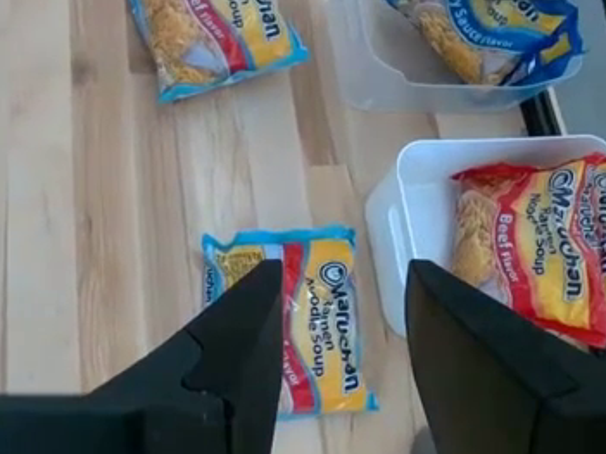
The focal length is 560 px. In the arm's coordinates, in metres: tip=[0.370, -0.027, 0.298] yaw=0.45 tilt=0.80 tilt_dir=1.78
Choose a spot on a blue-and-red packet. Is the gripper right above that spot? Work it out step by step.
Blue-and-red packet: at (304, 315)
Spot straight below the gripper: (205, 389)
Error right in the image ≈ 0.059 m
Error up in the image ≈ 0.047 m
Image right, in the arm's axes = (cos(yaw), sin(yaw)) = (cos(0.45), sin(0.45)) = (0.900, 0.435)
Image up, in the arm's axes = (-sin(yaw), cos(yaw)) = (-0.435, 0.900)
Move = error right × image right + error up × image up = 0.059 × (0.900, 0.435) + 0.047 × (-0.435, 0.900) = (0.033, 0.068) m
New position = tip + move = (0.370, -0.027) + (0.033, 0.068) = (0.403, 0.041) m
Length of the move = √(0.033² + 0.068²) = 0.076 m
Lined up (within 0.02 m)? 0.076 ≥ 0.02, so no
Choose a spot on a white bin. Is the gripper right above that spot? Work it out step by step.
White bin: at (399, 213)
Spot straight below the gripper: (205, 389)
Error right in the image ≈ 0.119 m
Error up in the image ≈ 0.113 m
Image right, in the arm's axes = (cos(yaw), sin(yaw)) = (cos(0.45), sin(0.45)) = (0.900, 0.435)
Image up, in the arm's axes = (-sin(yaw), cos(yaw)) = (-0.435, 0.900)
Move = error right × image right + error up × image up = 0.119 × (0.900, 0.435) + 0.113 × (-0.435, 0.900) = (0.058, 0.153) m
New position = tip + move = (0.370, -0.027) + (0.058, 0.153) = (0.428, 0.126) m
Length of the move = √(0.058² + 0.153²) = 0.164 m
Lined up (within 0.02 m)? 0.164 ≥ 0.02, so no
